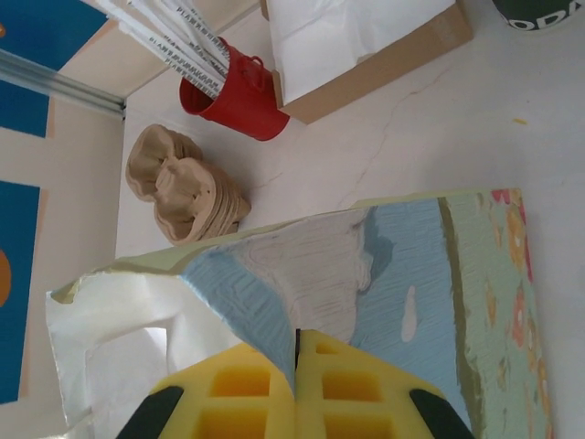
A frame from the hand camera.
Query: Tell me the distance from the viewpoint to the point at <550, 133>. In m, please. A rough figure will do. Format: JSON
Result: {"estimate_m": 0.29}
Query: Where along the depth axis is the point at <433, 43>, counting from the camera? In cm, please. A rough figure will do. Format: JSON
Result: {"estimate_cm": 34}
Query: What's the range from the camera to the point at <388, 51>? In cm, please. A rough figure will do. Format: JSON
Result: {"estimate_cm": 35}
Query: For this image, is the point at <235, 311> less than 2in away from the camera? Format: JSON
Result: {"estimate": false}
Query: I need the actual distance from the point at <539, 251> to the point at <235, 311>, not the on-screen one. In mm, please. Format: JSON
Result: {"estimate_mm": 303}
